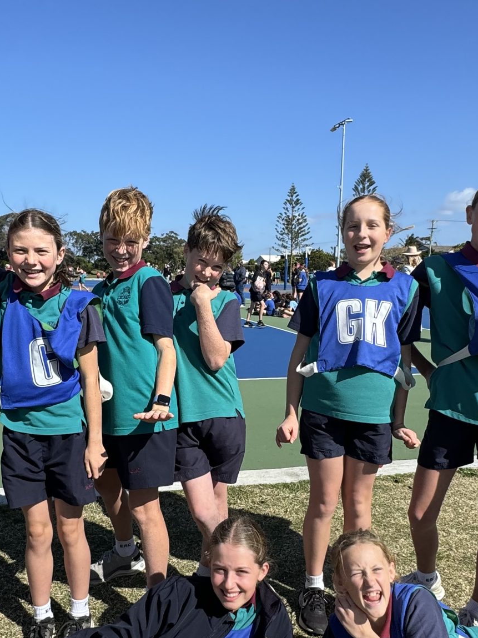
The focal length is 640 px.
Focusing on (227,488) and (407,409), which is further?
(407,409)

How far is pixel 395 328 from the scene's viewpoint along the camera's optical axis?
3030 mm

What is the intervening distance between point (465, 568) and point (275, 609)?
6.24ft

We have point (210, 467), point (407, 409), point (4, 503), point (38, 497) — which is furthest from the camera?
point (407, 409)

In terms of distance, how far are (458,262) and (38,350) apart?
6.23 feet

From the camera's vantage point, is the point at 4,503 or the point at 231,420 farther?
the point at 4,503

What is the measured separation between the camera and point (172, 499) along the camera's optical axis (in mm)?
4677

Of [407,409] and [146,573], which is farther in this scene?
[407,409]

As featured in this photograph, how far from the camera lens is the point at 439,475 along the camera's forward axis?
2.96 m

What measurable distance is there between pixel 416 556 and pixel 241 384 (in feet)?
20.5

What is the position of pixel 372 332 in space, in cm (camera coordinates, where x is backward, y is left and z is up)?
(-297, -61, -8)

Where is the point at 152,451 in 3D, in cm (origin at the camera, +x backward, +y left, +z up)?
(-292, 41, -63)

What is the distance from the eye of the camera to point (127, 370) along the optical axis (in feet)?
9.52

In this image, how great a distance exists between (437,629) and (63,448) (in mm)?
1647

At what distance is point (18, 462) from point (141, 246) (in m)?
1.12

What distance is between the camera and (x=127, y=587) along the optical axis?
3399mm

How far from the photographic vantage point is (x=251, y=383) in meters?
9.90

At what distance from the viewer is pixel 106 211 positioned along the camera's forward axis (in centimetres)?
286

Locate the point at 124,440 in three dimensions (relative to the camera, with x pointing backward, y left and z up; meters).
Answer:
(-2.93, 0.54, -0.58)

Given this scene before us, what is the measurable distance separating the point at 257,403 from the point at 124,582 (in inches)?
196

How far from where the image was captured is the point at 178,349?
10.3ft

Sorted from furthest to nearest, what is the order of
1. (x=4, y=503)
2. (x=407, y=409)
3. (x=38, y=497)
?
(x=407, y=409) > (x=4, y=503) > (x=38, y=497)

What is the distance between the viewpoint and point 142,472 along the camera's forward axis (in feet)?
9.52
